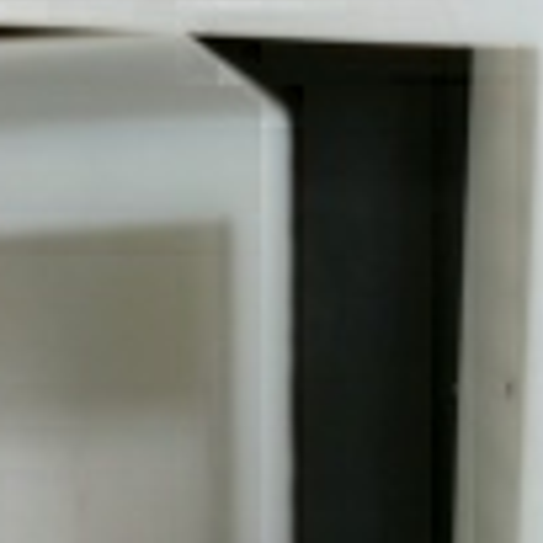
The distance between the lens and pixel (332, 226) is 7.4 in.
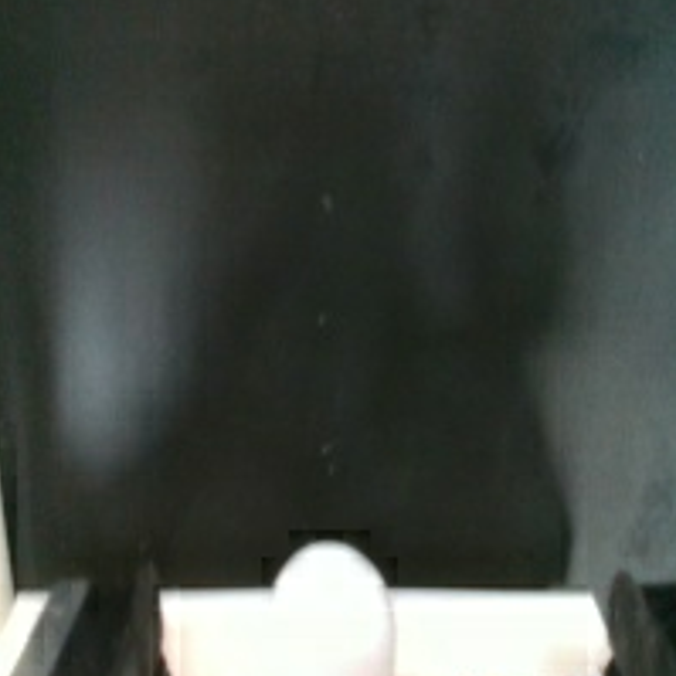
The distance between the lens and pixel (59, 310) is 3.7 in.
